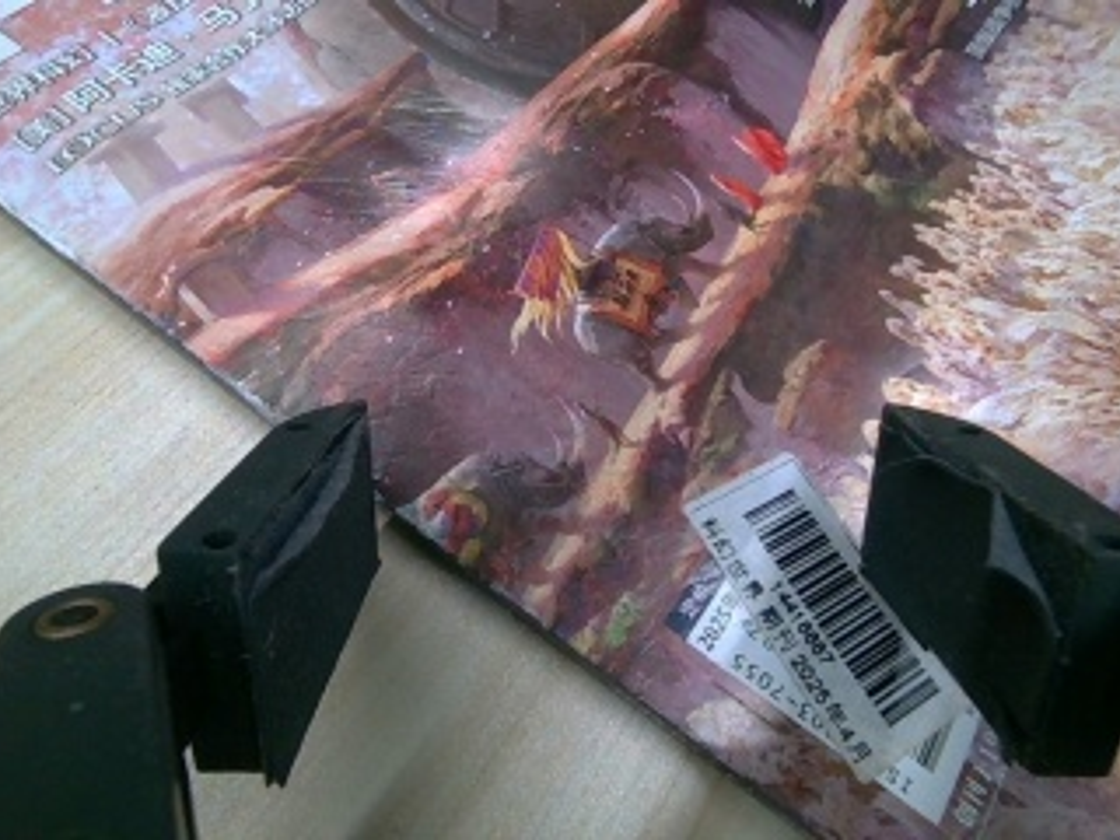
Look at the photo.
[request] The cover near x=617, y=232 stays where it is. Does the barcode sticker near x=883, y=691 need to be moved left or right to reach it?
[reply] Left
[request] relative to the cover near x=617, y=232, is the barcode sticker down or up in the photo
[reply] Down
